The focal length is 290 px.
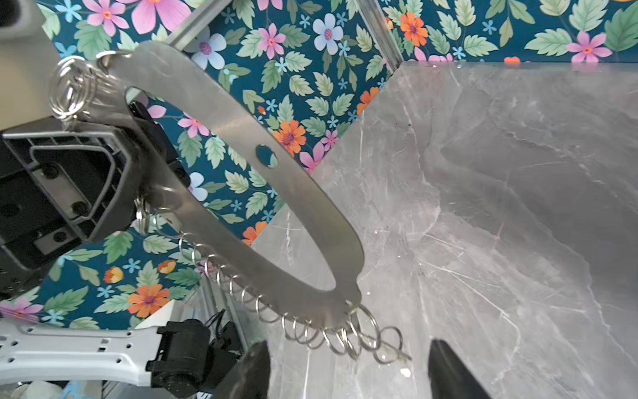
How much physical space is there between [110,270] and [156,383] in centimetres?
36.7

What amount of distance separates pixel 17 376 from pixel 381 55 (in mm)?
912

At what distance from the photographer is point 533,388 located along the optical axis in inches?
10.75

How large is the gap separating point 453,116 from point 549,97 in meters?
0.16

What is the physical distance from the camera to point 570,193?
0.34m

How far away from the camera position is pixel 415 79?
687 mm

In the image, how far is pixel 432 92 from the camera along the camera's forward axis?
2.050 feet

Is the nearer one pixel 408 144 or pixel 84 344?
pixel 84 344

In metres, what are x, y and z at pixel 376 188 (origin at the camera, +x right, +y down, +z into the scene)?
(0.120, -0.023, 0.569)

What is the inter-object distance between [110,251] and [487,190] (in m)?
0.77

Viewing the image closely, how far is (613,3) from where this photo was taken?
1.174 ft

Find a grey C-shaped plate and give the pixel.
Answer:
[237,130]

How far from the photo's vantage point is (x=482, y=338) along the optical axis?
32.3cm

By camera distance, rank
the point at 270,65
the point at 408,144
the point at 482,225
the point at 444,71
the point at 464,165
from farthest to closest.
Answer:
1. the point at 270,65
2. the point at 444,71
3. the point at 408,144
4. the point at 464,165
5. the point at 482,225

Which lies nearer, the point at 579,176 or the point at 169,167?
the point at 169,167

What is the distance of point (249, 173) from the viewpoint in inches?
30.34

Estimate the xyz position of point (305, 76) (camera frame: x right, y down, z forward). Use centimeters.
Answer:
(-2.9, -30.3, 74.8)

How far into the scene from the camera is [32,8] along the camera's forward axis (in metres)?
0.17
